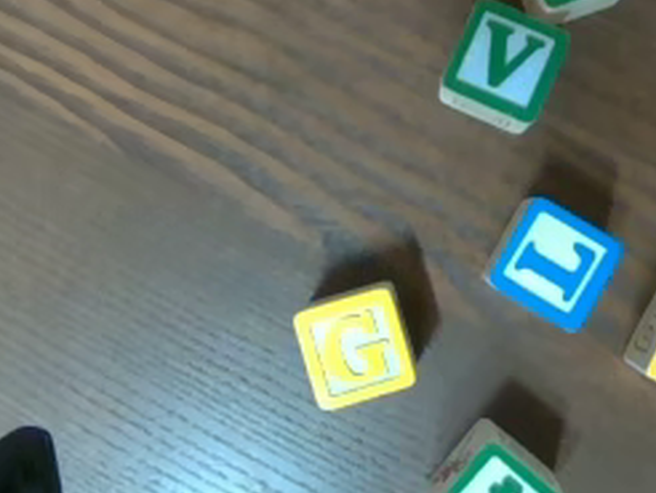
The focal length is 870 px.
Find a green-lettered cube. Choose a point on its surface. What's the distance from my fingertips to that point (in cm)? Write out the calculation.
Where the fingertips would meet: at (354, 481), depth ≈ 9.5 cm
Green-lettered cube: at (508, 57), depth ≈ 25.7 cm
Forward = object depth - fingertip depth = 25.7 - 9.5 = 16.2 cm
Right of the fingertips ≈ 4.4 cm
Down from the fingertips ≈ -6.9 cm
Straight-line distance = sqrt(forward^2 + right^2 + down^2) = sqrt(16.2^2 + 4.4^2 + (-6.9)^2) = 18.1 cm
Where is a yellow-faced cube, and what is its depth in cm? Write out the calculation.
Position in the image: (353, 345)
Edges: (341, 297), (369, 397)
Apparent size = sqrt((369 - 341)^2 + (397 - 297)^2) = 104 px
Actual size ≈ 3.0 cm
Depth = focal length * actual size / apparent size = 870 * 3.0 / 104 = 25.1 cm
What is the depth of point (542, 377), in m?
0.28
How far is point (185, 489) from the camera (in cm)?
28.6
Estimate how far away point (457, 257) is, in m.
0.28
